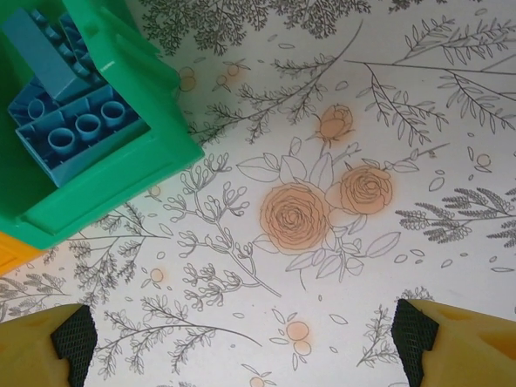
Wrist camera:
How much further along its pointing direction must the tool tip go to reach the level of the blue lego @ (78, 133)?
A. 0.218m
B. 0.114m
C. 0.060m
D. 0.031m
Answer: B
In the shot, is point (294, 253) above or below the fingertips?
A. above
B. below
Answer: A
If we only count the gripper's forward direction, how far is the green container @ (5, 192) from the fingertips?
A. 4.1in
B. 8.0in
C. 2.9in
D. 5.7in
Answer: A
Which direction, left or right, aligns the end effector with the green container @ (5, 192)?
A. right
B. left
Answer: B
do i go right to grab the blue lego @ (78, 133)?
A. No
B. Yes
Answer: A
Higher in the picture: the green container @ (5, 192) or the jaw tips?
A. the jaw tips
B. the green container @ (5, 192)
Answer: B
